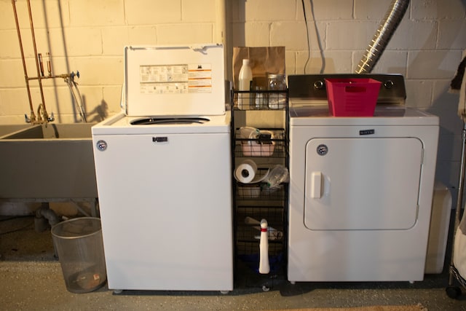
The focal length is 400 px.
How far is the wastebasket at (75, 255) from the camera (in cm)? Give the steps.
Endpoints: (74, 218), (85, 293)
Actual size ~ 39.1 cm
Apparent size = sqrt((85 - 74)**2 + (293 - 218)**2) = 76 px
Distance from the camera = focal length * actual size / apparent size = 400 * 39.1 / 76 = 205.8 cm
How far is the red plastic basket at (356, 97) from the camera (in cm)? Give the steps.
Endpoints: (325, 86), (381, 86)
Actual size ~ 25.5 cm
Apparent size = 381 - 325 = 56 px
Distance from the camera = focal length * actual size / apparent size = 400 * 25.5 / 56 = 182.1 cm
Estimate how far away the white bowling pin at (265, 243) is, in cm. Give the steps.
Endpoints: (264, 219), (264, 274)
Actual size ~ 26.3 cm
Apparent size = 274 - 219 = 55 px
Distance from the camera = focal length * actual size / apparent size = 400 * 26.3 / 55 = 191.3 cm
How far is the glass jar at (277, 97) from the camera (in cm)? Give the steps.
Endpoints: (276, 73), (277, 109)
Actual size ~ 17.7 cm
Apparent size = sqrt((277 - 276)**2 + (109 - 73)**2) = 36 px
Distance from the camera = focal length * actual size / apparent size = 400 * 17.7 / 36 = 196.7 cm
